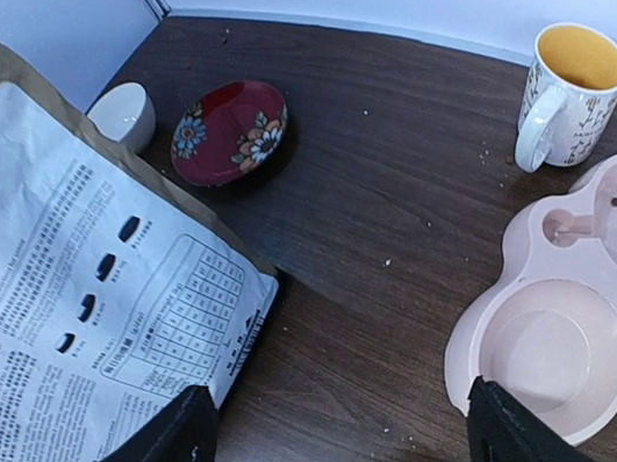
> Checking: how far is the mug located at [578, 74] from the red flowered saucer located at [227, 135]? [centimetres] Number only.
39.8
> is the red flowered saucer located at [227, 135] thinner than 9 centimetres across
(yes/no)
no
